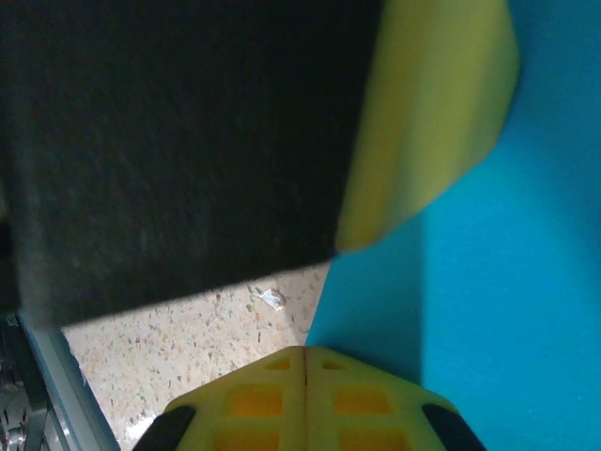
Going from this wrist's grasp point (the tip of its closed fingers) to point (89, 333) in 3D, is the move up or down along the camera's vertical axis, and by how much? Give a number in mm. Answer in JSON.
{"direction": "down", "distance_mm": 21}

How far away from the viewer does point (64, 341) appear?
0.765 ft

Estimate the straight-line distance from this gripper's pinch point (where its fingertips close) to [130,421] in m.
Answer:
0.118

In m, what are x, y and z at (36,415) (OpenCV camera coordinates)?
(-0.185, 0.130, 0.254)

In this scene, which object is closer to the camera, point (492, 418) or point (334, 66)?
point (334, 66)

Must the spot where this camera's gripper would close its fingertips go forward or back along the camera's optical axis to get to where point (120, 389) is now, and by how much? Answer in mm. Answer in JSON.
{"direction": "forward", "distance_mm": 78}

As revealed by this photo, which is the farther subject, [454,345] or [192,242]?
[454,345]

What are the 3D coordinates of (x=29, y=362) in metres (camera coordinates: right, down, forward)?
(-0.198, 0.097, 0.265)

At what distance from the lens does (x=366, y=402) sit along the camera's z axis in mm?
71

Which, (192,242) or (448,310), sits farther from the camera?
(448,310)

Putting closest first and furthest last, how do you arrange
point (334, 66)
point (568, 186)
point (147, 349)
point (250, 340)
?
point (334, 66) < point (568, 186) < point (250, 340) < point (147, 349)

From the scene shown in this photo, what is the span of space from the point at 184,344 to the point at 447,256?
0.336 feet

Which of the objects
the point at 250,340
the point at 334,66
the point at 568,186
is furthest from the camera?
the point at 250,340

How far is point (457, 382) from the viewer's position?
0.074m

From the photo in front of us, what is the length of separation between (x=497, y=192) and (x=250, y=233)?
0.052 meters

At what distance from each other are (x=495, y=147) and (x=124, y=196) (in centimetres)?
6.2

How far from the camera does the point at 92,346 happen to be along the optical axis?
192mm

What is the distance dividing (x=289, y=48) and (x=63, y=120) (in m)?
0.020

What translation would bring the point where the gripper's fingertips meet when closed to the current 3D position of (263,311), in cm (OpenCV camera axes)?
(-1.3, -1.0, 1.6)

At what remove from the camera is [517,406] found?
68 mm

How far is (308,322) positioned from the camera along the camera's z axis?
98 millimetres

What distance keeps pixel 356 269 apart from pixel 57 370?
0.247 meters

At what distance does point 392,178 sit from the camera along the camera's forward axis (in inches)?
1.47

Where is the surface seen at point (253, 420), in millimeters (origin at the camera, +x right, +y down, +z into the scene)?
(-8, 31, 60)

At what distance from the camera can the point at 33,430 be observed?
0.256 meters

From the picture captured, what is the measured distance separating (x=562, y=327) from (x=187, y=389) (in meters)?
0.121

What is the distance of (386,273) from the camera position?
0.083 meters
